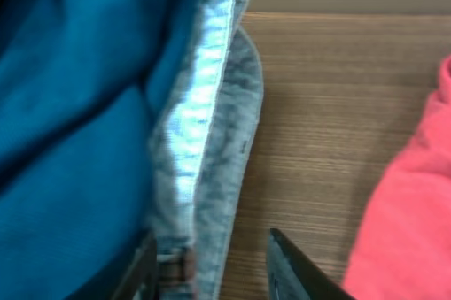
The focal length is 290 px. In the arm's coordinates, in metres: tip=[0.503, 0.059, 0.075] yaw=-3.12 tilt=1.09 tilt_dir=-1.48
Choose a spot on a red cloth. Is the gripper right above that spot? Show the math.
Red cloth: at (423, 257)
Going straight down, the gripper lands at: (230, 287)
Error right in the picture ≈ 0.104 m
Error up in the picture ≈ 0.012 m
Picture right, in the arm's axes = (cos(yaw), sin(yaw)) = (cos(-3.12), sin(-3.12)) = (-1.000, -0.022)
Picture up, in the arm's axes = (-sin(yaw), cos(yaw)) = (0.022, -1.000)
Move = error right × picture right + error up × picture up = 0.104 × (-1.000, -0.022) + 0.012 × (0.022, -1.000) = (-0.104, -0.014) m
Goal = tip + move = (0.503, 0.059) + (-0.104, -0.014) = (0.399, 0.045) m
Length of the move = √((-0.104)² + (-0.014)²) = 0.105 m
Lined up (within 0.02 m)? 0.105 ≥ 0.02, so no
